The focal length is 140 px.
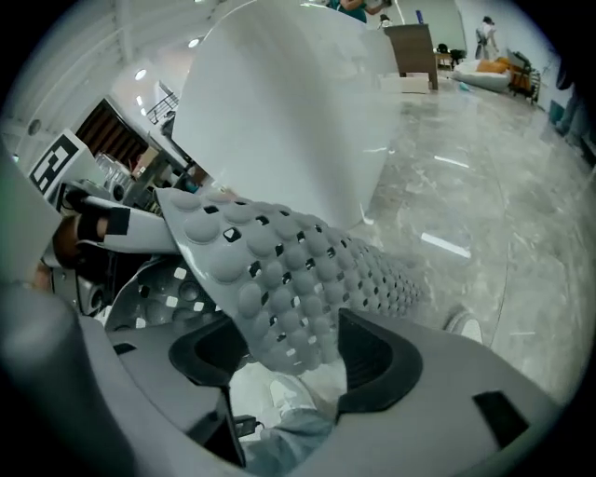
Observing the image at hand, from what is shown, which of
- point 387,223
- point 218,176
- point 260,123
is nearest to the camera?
point 260,123

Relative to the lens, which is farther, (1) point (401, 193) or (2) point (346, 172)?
(1) point (401, 193)

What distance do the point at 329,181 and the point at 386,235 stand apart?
21.6cm

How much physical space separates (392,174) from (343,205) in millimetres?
264

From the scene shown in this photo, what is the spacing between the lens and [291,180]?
0.317 metres

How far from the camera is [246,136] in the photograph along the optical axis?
0.801 feet

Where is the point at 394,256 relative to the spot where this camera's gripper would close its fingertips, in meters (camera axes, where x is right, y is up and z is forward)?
(0.255, 0.011, 0.202)

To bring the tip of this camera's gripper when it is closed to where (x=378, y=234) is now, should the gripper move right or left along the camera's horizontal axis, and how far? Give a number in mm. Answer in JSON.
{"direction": "right", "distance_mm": 238}

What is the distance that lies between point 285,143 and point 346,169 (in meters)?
0.144

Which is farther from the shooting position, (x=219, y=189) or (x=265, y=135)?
(x=219, y=189)

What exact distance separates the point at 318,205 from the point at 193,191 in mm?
2785

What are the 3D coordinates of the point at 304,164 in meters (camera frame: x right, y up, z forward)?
(0.019, 0.149, 0.258)

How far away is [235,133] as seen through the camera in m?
0.251

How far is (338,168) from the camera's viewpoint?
0.271 m

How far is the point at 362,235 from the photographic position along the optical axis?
0.383 metres

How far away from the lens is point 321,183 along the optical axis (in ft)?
0.968

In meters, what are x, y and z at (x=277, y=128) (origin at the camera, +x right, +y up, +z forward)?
(-0.029, 0.189, 0.200)

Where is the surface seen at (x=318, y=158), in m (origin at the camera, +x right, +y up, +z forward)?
(0.046, 0.158, 0.249)

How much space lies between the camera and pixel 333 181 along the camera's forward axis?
292mm

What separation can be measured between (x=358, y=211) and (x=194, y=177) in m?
2.923

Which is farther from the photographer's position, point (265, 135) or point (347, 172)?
point (347, 172)

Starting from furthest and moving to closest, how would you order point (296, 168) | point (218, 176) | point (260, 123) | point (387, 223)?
point (218, 176) → point (387, 223) → point (296, 168) → point (260, 123)

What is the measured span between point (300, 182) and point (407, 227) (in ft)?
1.006

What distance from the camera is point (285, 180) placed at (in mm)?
329

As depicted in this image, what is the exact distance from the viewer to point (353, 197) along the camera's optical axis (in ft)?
1.115

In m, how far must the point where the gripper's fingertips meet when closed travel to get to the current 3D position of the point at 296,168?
0.261
